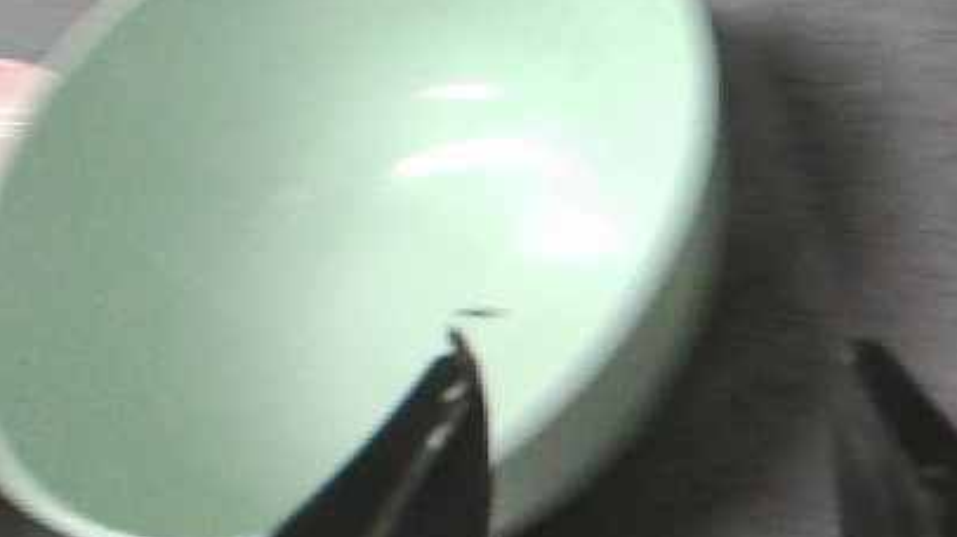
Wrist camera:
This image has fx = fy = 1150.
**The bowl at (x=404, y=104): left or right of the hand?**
Left.

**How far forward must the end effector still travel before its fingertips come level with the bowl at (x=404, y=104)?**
24.8 cm.

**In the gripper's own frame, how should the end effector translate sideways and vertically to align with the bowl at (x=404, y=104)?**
7.4 cm to the left, 5.5 cm down.

